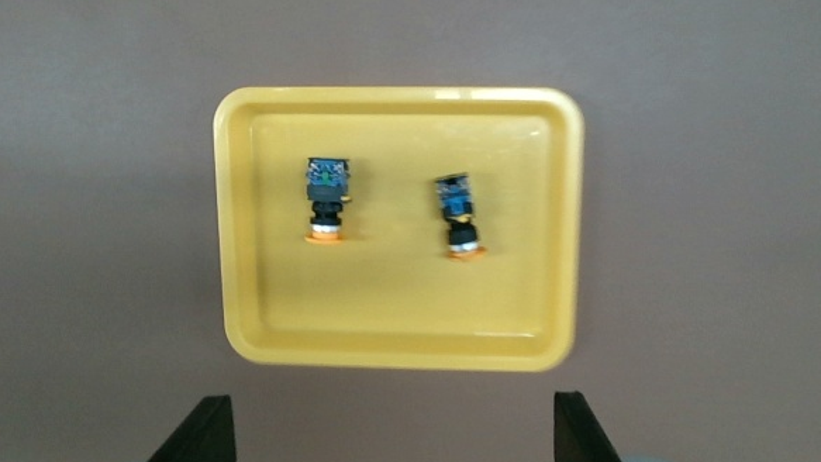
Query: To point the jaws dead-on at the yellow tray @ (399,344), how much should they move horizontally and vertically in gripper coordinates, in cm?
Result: left by 1.6 centimetres / down by 12.0 centimetres
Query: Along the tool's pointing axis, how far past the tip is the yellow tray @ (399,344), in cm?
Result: 35.7 centimetres
